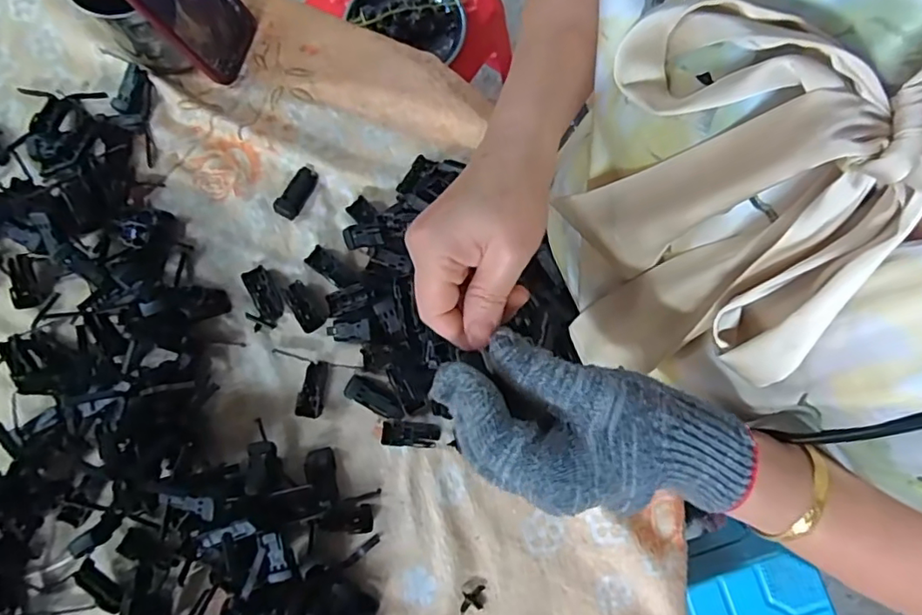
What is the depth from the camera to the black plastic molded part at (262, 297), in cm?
49.8
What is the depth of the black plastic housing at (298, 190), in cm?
51.7
